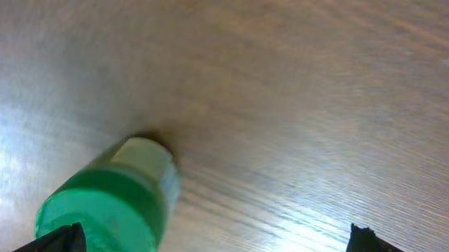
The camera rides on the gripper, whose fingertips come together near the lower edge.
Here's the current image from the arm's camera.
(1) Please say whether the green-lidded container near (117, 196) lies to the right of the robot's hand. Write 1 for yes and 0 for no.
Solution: 0
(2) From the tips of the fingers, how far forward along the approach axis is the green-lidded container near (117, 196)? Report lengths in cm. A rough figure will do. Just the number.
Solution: 4
